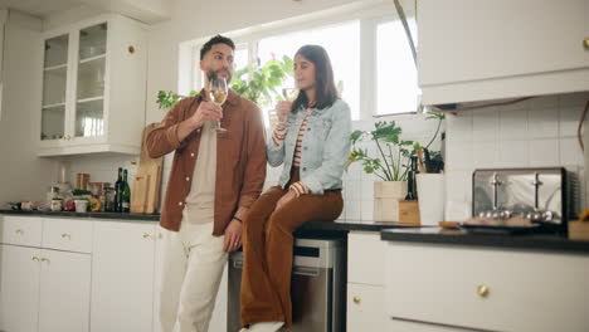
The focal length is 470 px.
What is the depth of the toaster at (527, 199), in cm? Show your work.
Edges: (471, 198), (578, 200)
True size: about 36.3 cm
Size in the image = sqrt((578 - 471)^2 + (200 - 198)^2) = 107 px
Depth = focal length * true size / size in the image = 470 * 36.3 / 107 = 159.4 cm
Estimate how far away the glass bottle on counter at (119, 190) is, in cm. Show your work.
Edges: (120, 167), (117, 212)
True size: about 32.3 cm
Size in the image = sqrt((120 - 117)^2 + (212 - 167)^2) = 45 px
Depth = focal length * true size / size in the image = 470 * 32.3 / 45 = 337.4 cm
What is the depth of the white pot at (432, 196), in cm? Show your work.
Edges: (430, 173), (431, 225)
True size: about 20.7 cm
Size in the image = sqrt((431 - 430)^2 + (225 - 173)^2) = 52 px
Depth = focal length * true size / size in the image = 470 * 20.7 / 52 = 187.1 cm
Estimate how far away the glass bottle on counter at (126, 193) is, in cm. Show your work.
Edges: (126, 168), (126, 212)
True size: about 31.3 cm
Size in the image = 212 - 168 = 44 px
Depth = focal length * true size / size in the image = 470 * 31.3 / 44 = 334.3 cm
